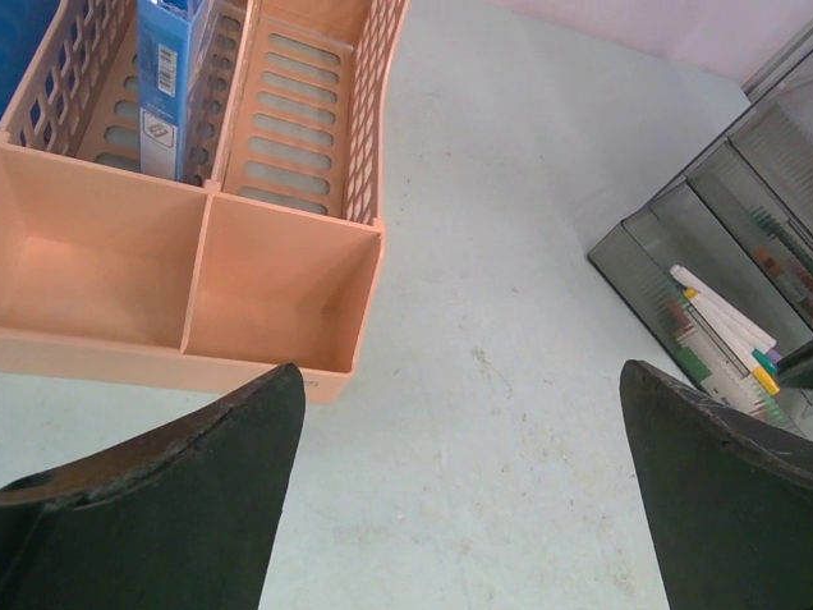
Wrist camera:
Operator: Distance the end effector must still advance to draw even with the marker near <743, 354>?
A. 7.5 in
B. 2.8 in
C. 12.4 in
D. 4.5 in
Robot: A. 7.5 in
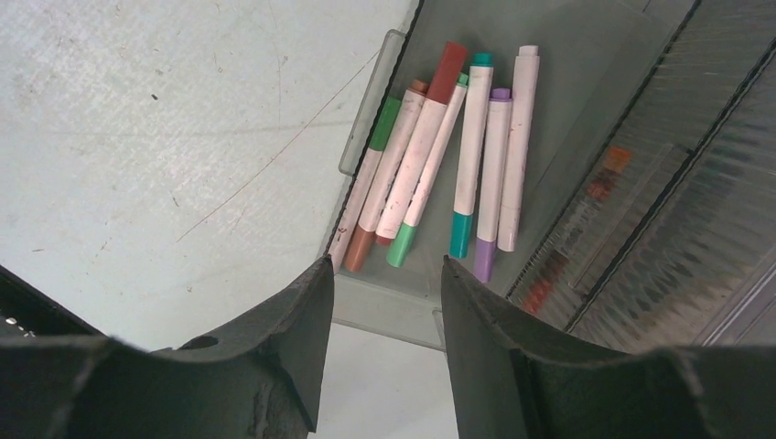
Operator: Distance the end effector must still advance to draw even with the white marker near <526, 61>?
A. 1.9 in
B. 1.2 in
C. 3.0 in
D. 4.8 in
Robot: D. 4.8 in
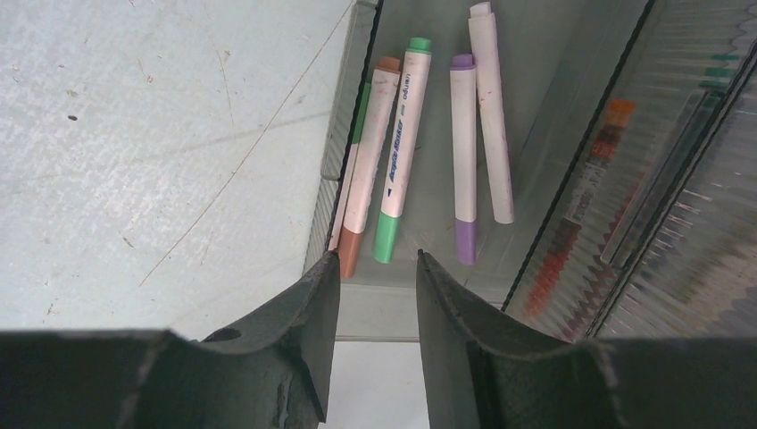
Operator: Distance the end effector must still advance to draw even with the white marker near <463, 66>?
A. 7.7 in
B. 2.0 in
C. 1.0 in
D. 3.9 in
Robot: D. 3.9 in
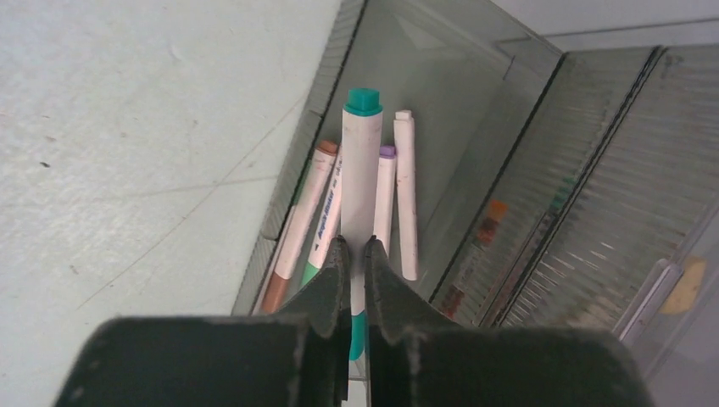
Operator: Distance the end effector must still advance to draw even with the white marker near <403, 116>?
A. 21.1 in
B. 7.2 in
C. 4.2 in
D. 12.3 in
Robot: C. 4.2 in
